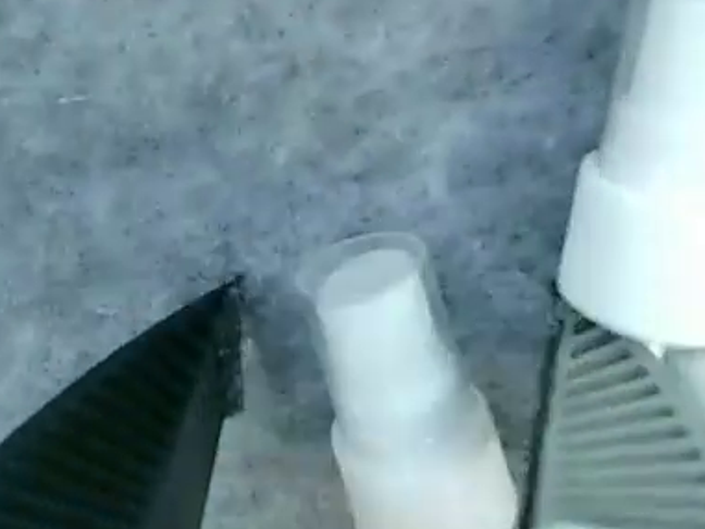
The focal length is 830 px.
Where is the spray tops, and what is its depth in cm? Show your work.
Position in the image: (409, 426)
Endpoints: (336, 457), (490, 412)
Size in the image = √((490 - 336)² + (457 - 412)²) = 160 px
Physical size ≈ 2.1 cm
Distance from the camera = focal length · physical size / size in the image = 830 · 2.1 / 160 = 10.9 cm
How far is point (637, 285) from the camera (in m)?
0.090
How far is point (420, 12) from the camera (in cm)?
9.6
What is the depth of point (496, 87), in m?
0.099
